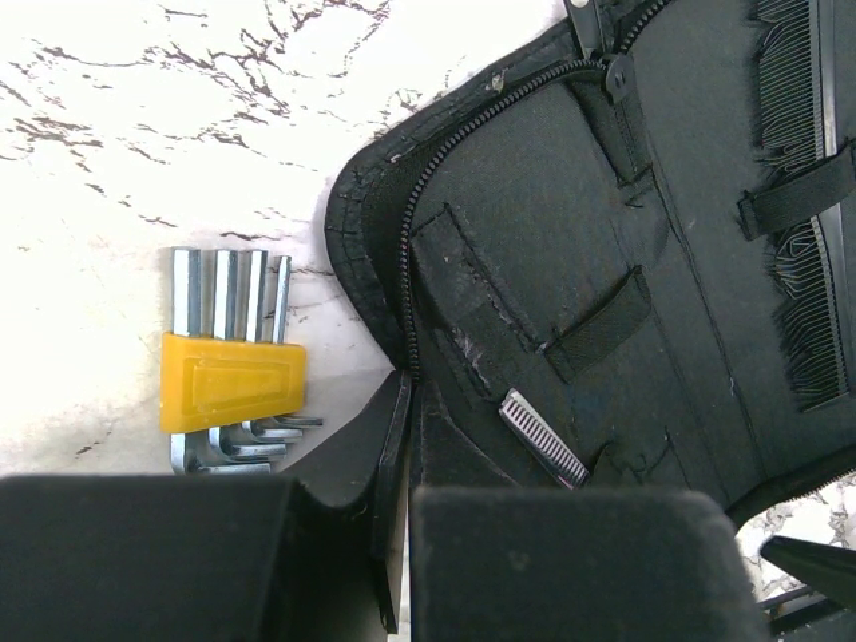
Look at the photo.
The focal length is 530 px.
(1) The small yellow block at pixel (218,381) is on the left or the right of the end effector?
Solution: left
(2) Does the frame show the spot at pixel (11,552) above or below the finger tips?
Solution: below
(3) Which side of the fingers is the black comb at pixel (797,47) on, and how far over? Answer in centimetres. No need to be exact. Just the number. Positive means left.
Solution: -12
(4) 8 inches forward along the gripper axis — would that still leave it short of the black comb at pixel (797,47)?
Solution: no
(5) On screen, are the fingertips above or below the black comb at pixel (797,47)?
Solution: below
